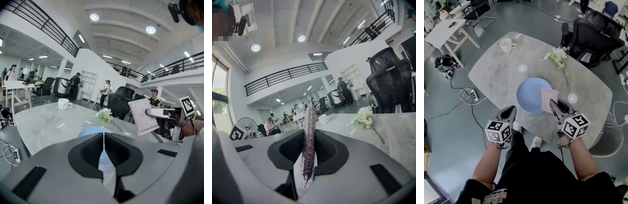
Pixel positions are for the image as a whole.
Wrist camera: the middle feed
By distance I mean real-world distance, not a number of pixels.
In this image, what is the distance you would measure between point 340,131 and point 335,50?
23.871 feet

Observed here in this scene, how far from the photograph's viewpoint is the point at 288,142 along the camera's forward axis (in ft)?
0.216

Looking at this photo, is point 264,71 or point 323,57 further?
point 323,57

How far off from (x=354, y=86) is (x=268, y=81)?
5.129 m

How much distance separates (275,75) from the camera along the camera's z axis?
3.164m

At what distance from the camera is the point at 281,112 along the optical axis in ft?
15.711

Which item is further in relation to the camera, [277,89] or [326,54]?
[326,54]

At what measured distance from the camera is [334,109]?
143.74 inches

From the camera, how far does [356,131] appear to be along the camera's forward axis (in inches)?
13.65

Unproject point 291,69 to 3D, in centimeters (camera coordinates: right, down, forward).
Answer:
(-148.3, -214.9, 356.8)

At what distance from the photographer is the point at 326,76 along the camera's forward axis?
177.33 inches

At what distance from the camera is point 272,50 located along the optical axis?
301.7 centimetres

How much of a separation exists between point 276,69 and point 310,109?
14.579ft

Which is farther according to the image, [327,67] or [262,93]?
[327,67]

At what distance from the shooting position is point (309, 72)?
4058mm

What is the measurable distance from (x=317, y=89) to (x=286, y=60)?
3472 mm

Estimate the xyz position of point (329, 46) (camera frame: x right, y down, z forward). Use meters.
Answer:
(1.639, -5.518, 4.666)

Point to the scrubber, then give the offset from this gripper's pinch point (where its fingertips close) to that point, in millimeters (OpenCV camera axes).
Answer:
(308, 139), offset (7, 16, -11)
